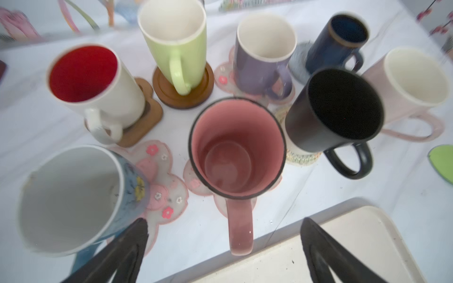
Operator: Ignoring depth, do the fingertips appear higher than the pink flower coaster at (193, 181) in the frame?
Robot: No
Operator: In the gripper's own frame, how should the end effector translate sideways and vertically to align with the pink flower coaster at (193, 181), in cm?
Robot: 4.4 centimeters left; 7.5 centimeters down
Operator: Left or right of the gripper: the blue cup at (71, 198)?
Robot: Left
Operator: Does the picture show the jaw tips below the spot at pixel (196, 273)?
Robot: No
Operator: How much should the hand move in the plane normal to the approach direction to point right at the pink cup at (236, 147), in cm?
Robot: 2.2 centimeters right; 3.7 centimeters down
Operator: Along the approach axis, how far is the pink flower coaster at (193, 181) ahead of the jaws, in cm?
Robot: 12.6 centimeters
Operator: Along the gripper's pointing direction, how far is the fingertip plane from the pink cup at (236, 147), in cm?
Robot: 15.7 centimeters
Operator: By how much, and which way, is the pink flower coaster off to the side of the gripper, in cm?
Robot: 4.4 centimeters left
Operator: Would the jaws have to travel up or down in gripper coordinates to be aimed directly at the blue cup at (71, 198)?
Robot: Down
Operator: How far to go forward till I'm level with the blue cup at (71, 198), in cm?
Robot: 5.7 centimeters
